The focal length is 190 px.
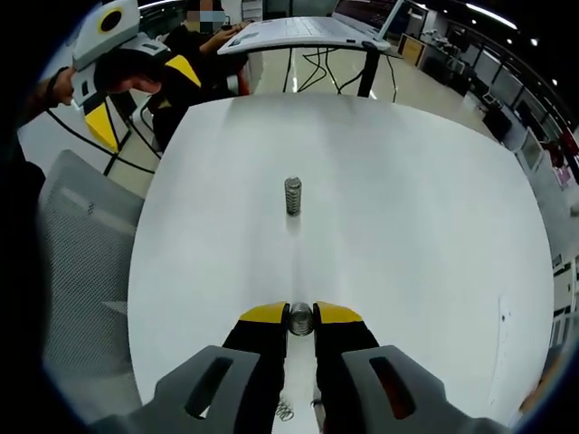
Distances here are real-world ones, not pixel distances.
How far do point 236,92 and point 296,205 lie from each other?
908 millimetres

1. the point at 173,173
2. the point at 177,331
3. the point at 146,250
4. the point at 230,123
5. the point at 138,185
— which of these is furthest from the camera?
the point at 138,185

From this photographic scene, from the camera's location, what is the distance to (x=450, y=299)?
0.565 ft

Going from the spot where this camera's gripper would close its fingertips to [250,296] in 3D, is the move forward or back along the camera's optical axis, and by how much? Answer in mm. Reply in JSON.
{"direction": "forward", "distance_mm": 53}

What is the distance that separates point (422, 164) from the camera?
0.262 metres

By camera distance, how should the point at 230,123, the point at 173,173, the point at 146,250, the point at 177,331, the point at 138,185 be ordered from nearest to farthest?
the point at 177,331 → the point at 146,250 → the point at 173,173 → the point at 230,123 → the point at 138,185

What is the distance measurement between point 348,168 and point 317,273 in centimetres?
14.7

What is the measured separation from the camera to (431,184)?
0.801ft

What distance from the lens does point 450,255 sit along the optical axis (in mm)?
197

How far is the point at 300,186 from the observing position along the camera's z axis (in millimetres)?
169

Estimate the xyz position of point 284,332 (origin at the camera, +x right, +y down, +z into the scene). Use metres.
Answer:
(-0.006, 0.053, 0.080)

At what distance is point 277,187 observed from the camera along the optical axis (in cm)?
23.2

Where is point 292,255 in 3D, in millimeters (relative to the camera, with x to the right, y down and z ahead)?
(-4, 36, 198)

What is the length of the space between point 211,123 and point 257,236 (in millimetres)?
241

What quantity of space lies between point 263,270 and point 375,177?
0.188 metres

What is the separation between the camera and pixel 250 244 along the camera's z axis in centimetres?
20.2

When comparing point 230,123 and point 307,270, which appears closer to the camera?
point 307,270

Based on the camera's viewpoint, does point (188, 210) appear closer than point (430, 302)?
No

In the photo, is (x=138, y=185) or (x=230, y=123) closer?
(x=230, y=123)

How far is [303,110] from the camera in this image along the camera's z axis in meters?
0.304

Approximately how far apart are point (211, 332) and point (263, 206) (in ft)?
0.507

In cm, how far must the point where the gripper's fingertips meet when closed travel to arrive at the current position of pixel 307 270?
6.7

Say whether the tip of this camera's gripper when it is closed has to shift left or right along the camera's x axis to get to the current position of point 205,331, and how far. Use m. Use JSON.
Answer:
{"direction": "left", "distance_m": 0.099}

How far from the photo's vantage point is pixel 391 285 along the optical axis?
0.184m

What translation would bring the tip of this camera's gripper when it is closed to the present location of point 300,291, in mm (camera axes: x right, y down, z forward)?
(0, 9, 57)

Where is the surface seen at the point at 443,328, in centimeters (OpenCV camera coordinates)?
(18.4, 13.5, 15.7)

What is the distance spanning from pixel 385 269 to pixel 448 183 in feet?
0.687
